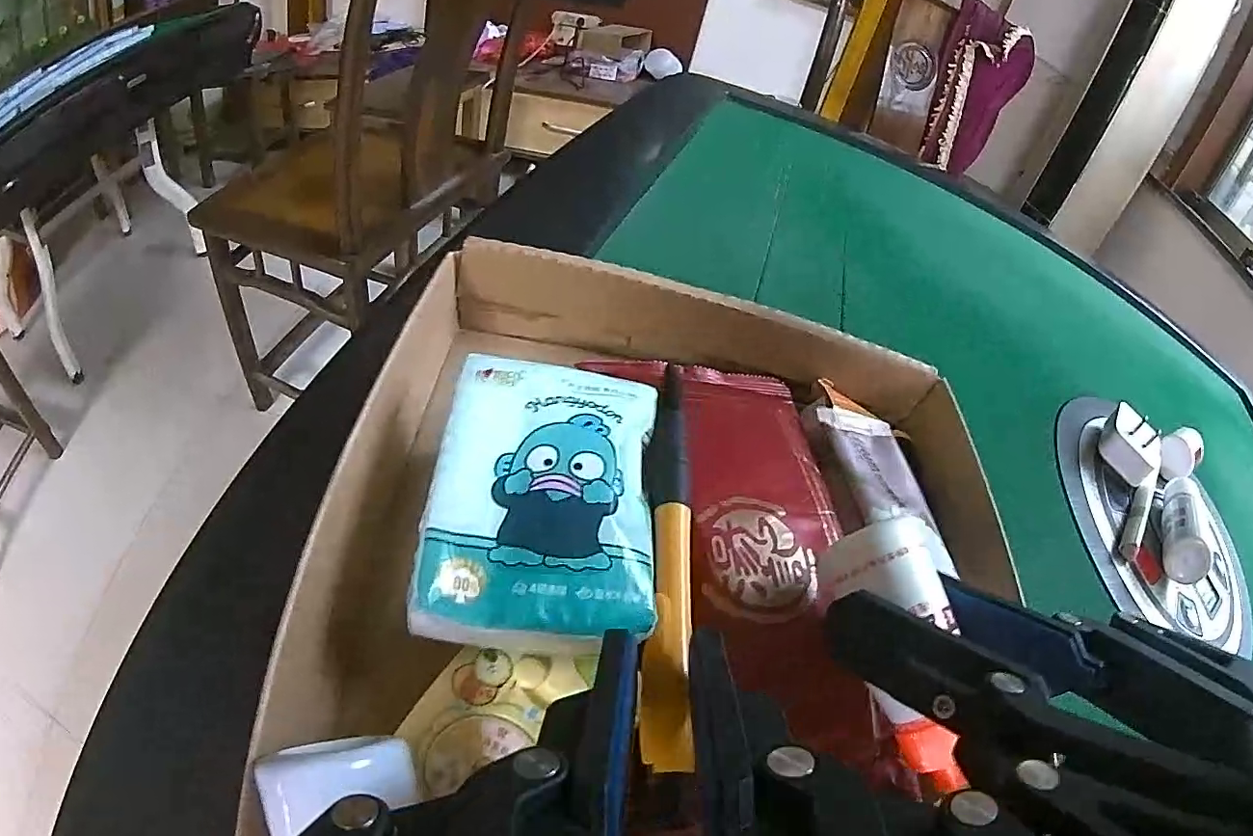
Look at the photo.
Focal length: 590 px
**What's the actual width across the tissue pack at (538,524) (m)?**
About 0.052 m.

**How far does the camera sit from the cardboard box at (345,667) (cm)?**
About 13.9 cm.

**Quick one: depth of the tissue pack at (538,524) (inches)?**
About 5.1 in.

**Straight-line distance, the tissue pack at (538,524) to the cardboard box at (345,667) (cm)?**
About 7.1 cm.

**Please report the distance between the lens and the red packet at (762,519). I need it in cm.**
About 17.0 cm.

